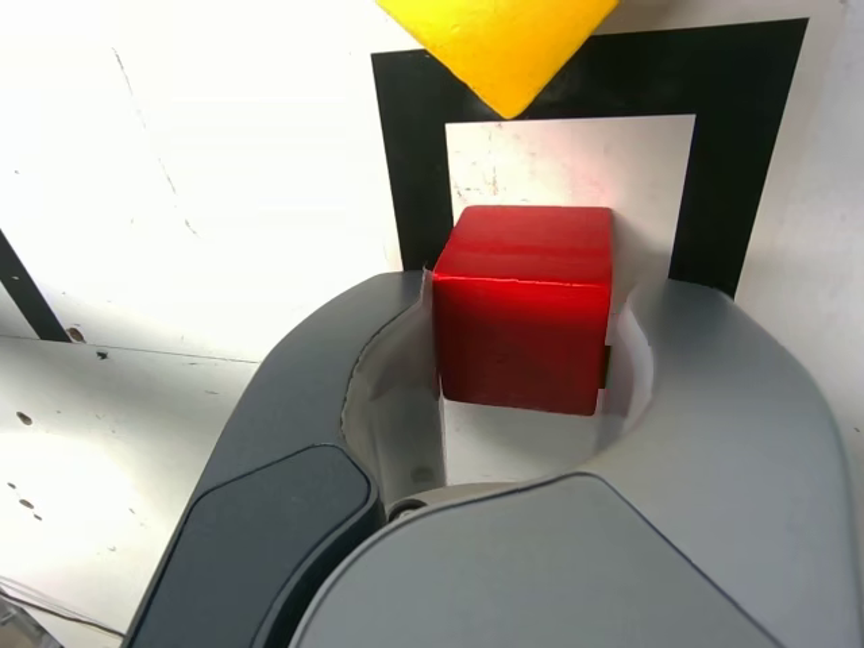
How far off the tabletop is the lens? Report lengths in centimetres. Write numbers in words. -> Fourteen centimetres.
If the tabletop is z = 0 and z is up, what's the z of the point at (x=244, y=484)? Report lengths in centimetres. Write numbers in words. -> Ten centimetres.
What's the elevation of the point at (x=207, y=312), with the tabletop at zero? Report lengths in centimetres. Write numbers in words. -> Zero centimetres.
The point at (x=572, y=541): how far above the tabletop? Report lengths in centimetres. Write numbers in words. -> Eleven centimetres.
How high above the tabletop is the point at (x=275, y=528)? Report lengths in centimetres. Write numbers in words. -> Eleven centimetres.
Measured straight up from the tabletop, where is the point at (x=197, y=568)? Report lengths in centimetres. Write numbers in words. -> Twelve centimetres.
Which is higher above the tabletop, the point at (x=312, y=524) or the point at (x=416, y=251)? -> The point at (x=312, y=524).
